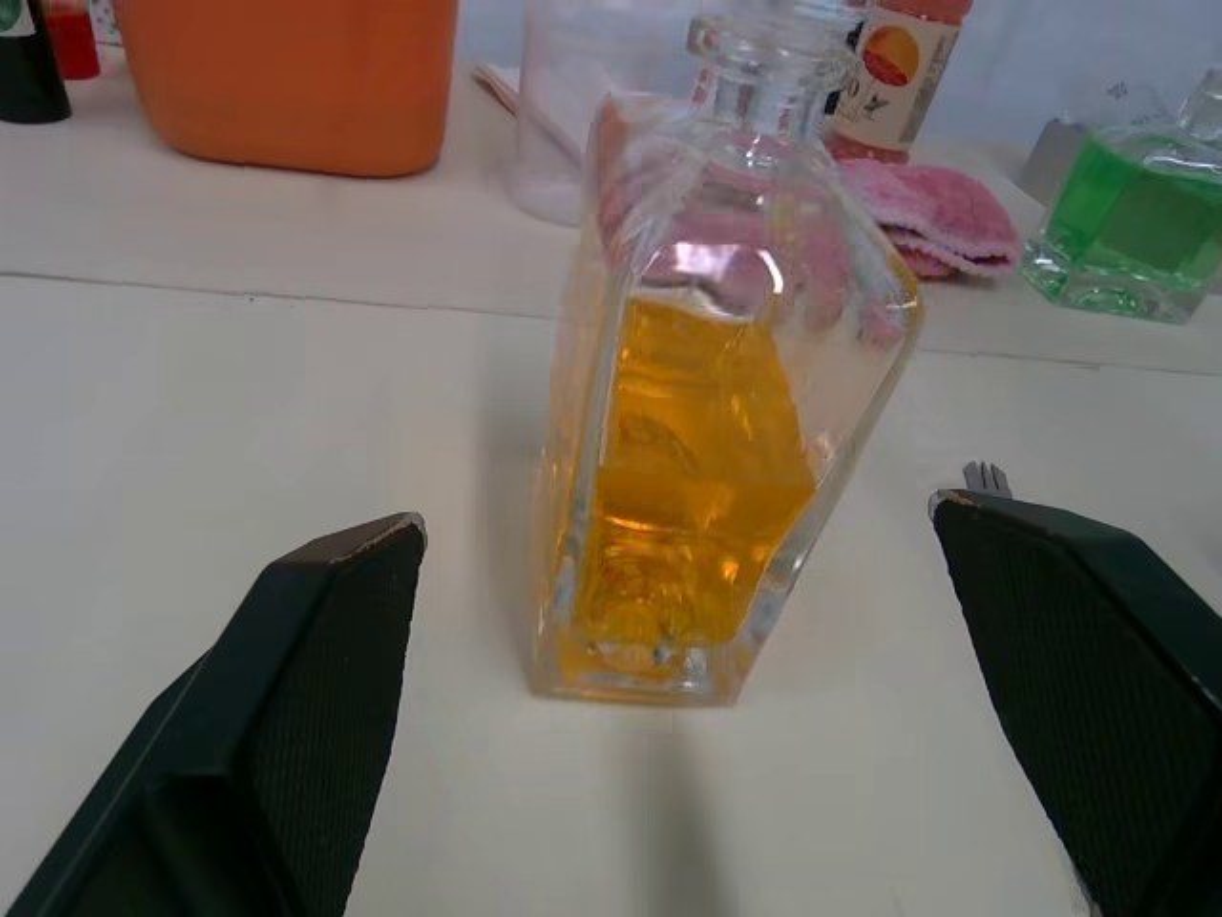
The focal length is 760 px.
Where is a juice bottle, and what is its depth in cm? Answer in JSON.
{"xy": [909, 37], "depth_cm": 48.8}
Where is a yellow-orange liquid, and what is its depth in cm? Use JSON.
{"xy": [707, 478], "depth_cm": 14.7}
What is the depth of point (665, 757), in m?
0.178
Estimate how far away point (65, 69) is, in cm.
41.8
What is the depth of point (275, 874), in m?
0.059
